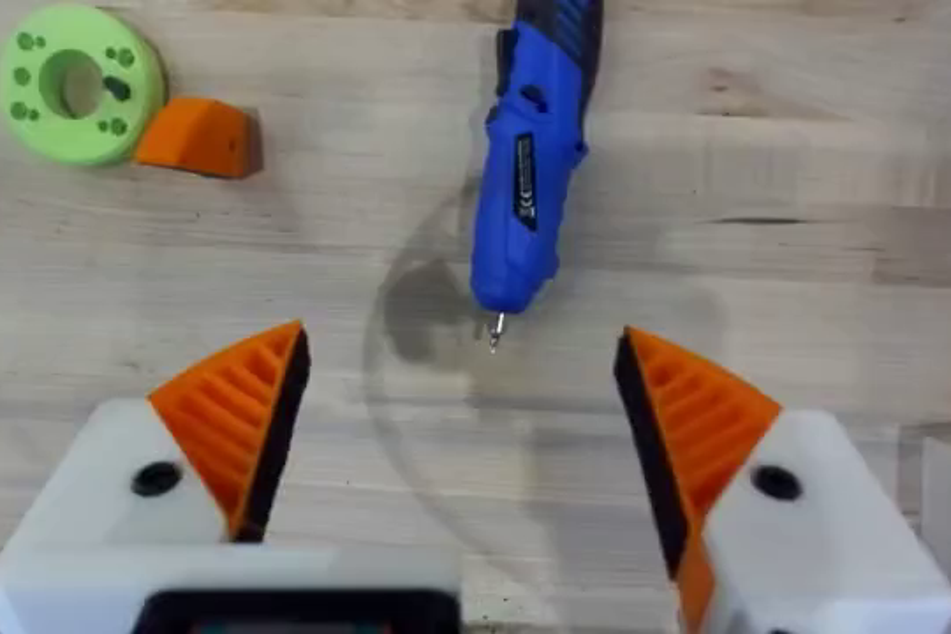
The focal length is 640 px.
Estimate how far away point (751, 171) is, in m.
0.371
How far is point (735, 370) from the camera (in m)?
0.386
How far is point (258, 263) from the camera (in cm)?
38.9
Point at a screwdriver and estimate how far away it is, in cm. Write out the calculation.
Pixel: (548, 50)
Endpoints: (484, 168), (570, 178)
Size in the image = sqrt((570 - 484)**2 + (178 - 168)**2) = 87 px
True size ~ 4.6 cm
Distance = focal length * true size / size in the image = 640 * 4.6 / 87 = 33.8 cm
